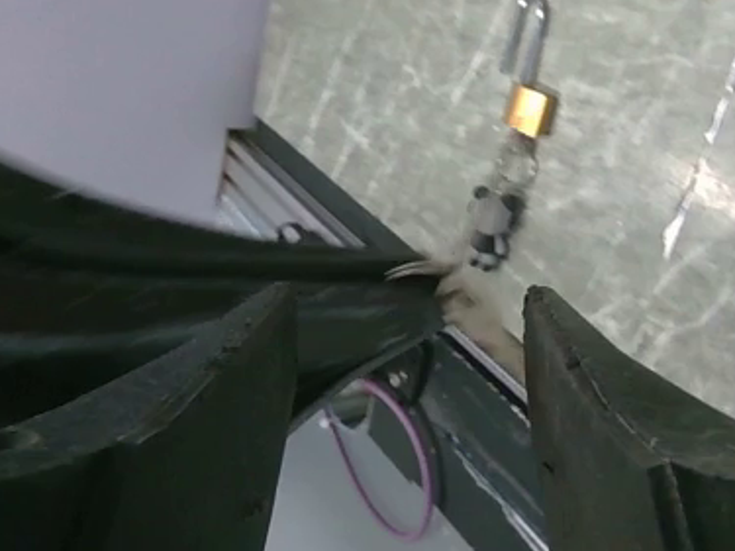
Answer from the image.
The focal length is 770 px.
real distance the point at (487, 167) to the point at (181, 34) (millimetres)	398
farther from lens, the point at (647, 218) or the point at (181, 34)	point at (181, 34)
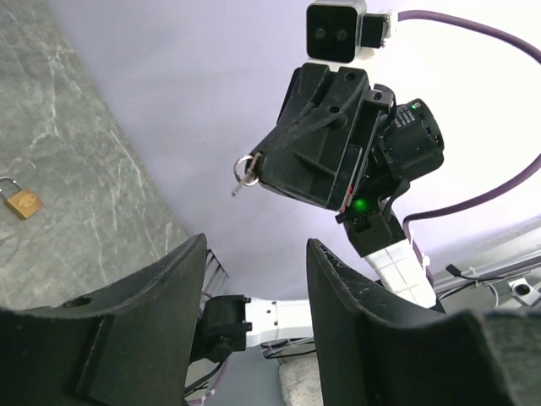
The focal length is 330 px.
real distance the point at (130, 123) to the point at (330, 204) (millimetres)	653
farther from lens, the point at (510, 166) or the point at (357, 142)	point at (510, 166)
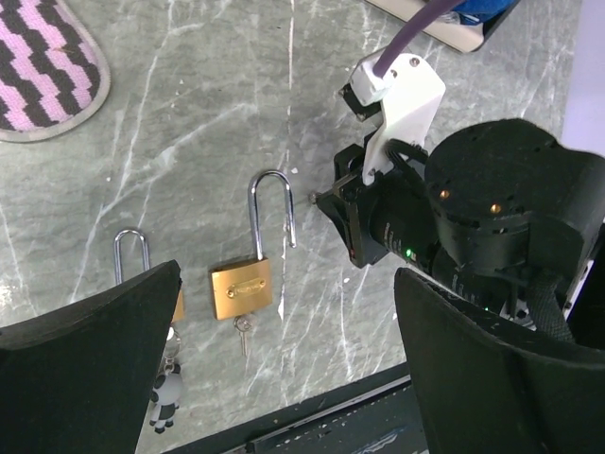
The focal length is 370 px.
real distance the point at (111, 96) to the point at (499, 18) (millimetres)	445
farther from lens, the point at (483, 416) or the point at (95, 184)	point at (95, 184)
